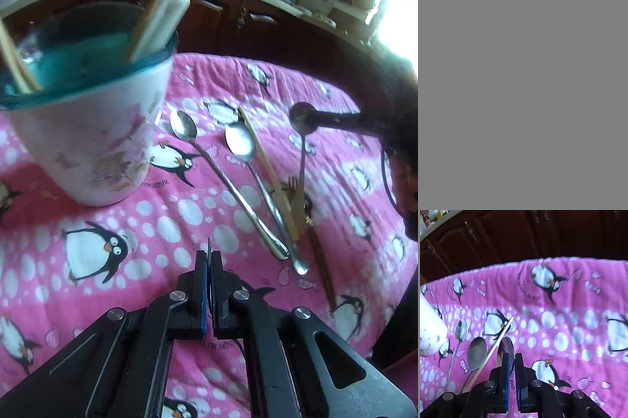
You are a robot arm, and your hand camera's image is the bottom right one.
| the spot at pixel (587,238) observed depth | 59 centimeters |
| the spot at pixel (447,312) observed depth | 27 centimeters |
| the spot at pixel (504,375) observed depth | 8 centimeters |
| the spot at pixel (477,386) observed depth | 7 centimeters |
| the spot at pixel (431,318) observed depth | 21 centimeters |
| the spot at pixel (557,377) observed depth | 14 centimeters |
